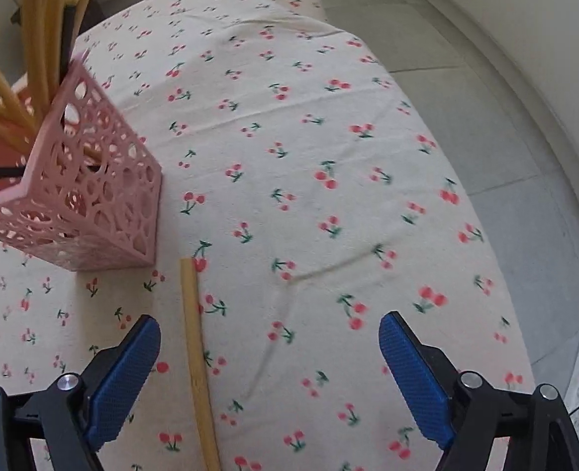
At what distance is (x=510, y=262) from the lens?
0.402m

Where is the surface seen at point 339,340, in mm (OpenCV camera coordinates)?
(26, 52, 146)

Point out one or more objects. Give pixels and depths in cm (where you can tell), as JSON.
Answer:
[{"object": "basket", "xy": [92, 202], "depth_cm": 11.1}, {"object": "tiled floor", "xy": [525, 117]}]

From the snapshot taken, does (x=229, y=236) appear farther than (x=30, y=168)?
Yes

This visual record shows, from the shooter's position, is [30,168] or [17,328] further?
[17,328]

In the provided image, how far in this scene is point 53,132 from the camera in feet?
0.271

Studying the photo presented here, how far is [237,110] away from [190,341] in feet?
0.502

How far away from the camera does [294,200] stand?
6.80 inches

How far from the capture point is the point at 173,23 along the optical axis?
245 mm

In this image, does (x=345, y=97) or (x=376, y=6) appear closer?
(x=345, y=97)

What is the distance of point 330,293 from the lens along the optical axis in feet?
0.506

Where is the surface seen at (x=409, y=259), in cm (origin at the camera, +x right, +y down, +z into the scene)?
(6.5, 1.3, 15.6)

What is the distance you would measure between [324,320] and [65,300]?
0.556 ft

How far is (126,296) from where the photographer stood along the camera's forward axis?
0.531 feet

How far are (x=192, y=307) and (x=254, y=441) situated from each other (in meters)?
0.079

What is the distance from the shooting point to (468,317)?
14.2cm

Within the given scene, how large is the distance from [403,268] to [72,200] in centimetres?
16.0

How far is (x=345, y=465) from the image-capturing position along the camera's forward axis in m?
0.123
